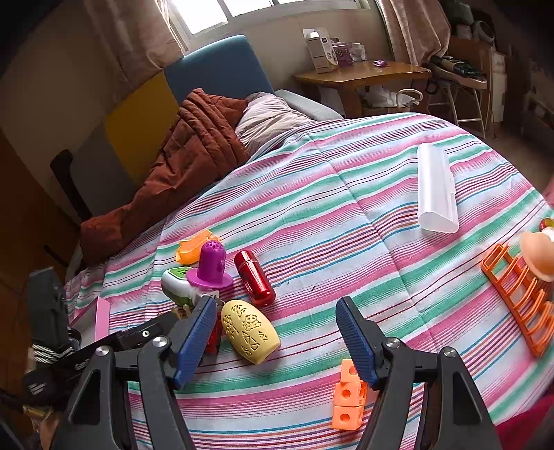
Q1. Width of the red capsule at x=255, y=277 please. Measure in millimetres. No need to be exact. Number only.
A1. 26

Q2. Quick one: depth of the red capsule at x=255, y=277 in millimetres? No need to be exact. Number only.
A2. 220

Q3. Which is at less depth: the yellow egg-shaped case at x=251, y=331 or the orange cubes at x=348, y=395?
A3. orange cubes

